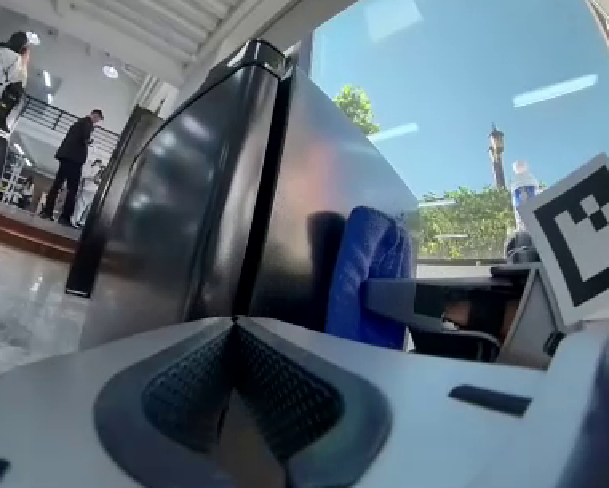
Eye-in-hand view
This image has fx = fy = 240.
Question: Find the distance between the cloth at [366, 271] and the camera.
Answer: 20.4 cm

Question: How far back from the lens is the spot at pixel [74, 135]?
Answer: 183.6 cm

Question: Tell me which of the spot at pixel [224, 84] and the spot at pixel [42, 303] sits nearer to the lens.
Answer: the spot at pixel [224, 84]

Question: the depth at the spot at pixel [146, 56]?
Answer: 217.5 cm

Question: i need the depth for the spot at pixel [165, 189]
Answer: 17.3 cm

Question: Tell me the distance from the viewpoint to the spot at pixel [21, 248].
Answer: 112.4 cm

